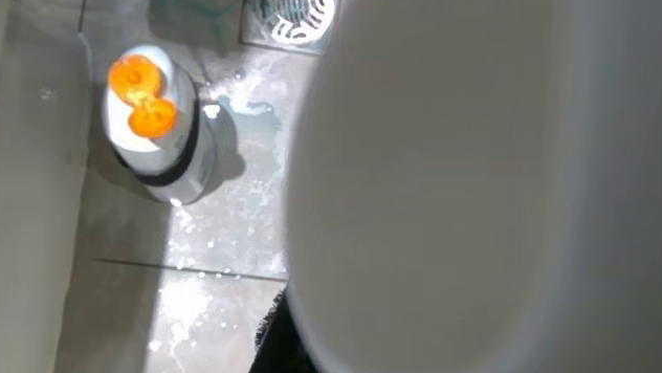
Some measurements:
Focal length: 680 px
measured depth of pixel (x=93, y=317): 26.7 inches.
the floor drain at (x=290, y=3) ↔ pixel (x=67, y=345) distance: 16.8 inches.
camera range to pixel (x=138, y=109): 17.0 inches.
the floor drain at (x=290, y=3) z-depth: 29.9 inches.
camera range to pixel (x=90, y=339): 26.5 inches.
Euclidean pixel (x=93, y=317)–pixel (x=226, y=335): 5.2 inches.
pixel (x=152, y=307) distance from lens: 26.9 inches.
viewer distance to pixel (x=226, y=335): 27.0 inches.
